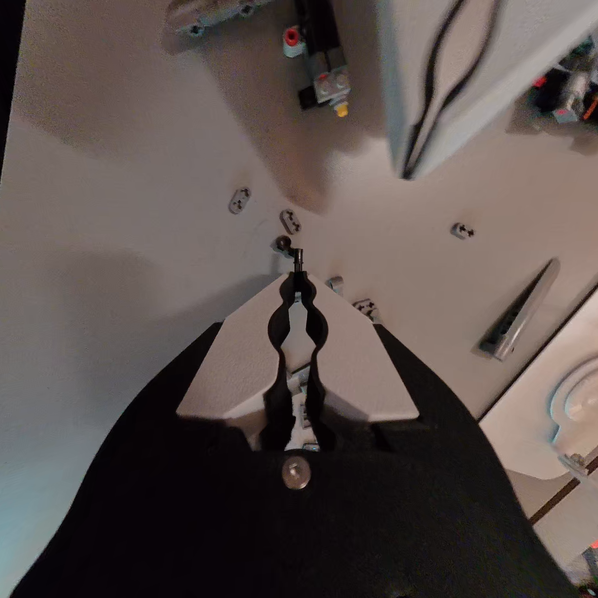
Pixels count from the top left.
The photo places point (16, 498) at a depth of 19.8 cm.
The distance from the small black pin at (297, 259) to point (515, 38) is 11.1 cm.
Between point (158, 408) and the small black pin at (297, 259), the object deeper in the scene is the small black pin at (297, 259).
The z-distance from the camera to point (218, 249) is 15.4 cm.
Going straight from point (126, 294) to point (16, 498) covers 20.3 cm.
